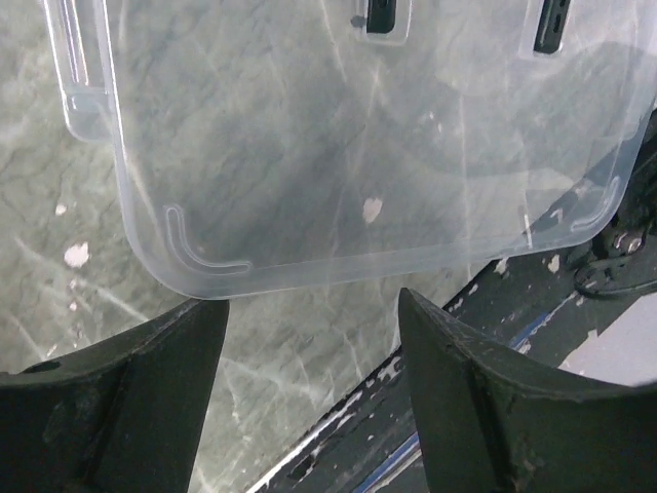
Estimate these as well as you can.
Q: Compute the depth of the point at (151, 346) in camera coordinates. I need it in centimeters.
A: The point at (151, 346) sits 8.8 centimeters from the camera.
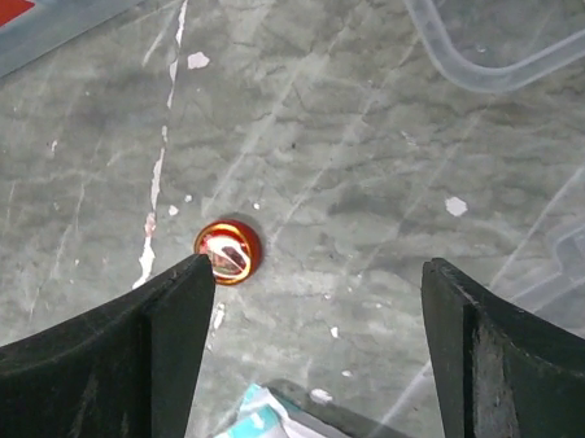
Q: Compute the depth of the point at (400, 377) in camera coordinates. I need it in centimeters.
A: The point at (400, 377) sits 19.9 centimeters from the camera.
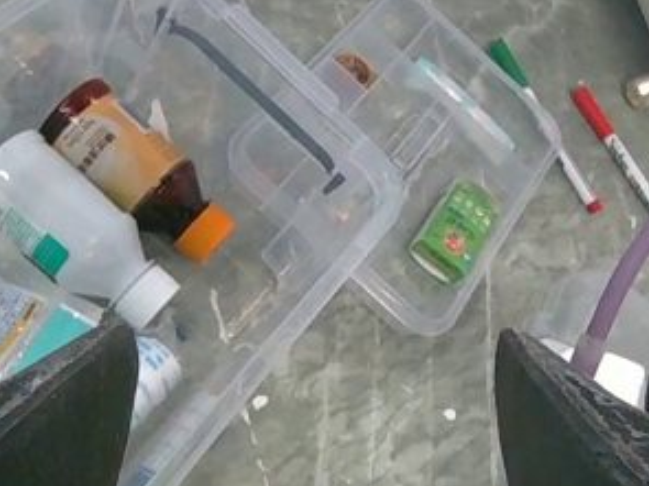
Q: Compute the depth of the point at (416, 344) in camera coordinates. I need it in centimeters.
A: The point at (416, 344) sits 48.8 centimeters from the camera.
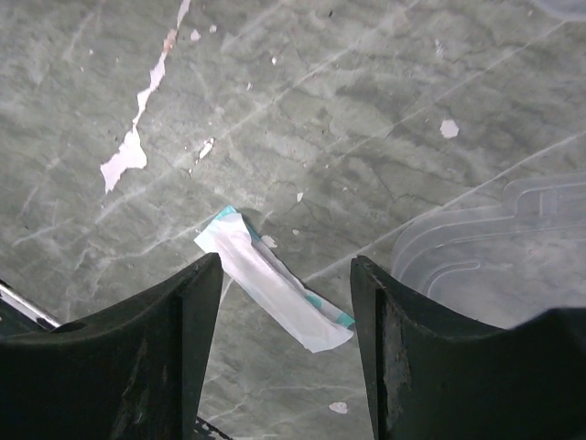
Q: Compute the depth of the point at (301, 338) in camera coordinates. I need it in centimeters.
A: The point at (301, 338) sits 18.9 centimeters from the camera.
